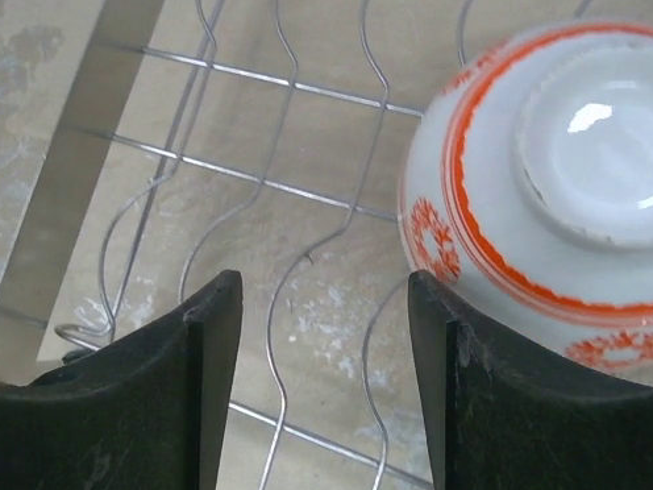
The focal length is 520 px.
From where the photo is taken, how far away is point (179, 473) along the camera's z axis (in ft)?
0.289

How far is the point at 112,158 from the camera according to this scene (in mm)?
272

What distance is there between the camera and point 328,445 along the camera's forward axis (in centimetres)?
22.4

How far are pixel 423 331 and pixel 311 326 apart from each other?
115 mm

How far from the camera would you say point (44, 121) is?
11.23 inches

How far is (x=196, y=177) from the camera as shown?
259 mm

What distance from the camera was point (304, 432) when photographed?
228 mm

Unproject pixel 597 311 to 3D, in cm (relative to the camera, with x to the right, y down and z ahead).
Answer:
(6.7, 1.6, 12.8)

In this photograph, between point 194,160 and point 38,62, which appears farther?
point 38,62

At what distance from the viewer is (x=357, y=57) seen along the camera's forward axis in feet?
0.811

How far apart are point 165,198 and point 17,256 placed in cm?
8.4

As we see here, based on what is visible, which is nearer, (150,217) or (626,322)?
(626,322)

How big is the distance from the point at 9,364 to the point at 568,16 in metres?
0.276

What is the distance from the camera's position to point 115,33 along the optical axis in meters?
0.200

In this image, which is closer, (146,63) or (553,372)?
(553,372)

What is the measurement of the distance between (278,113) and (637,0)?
6.66 inches

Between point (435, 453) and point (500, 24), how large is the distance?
197 millimetres

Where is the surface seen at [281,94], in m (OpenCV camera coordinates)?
(-0.023, -0.075, 0.254)

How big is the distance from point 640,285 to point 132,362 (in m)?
0.114

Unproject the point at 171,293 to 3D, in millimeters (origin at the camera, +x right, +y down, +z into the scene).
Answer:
(-76, 23, 254)

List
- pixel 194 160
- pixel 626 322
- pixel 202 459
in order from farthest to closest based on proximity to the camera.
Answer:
pixel 194 160 > pixel 626 322 > pixel 202 459

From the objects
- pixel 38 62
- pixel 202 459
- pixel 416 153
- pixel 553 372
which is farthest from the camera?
pixel 38 62

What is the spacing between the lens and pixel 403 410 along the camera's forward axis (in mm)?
222
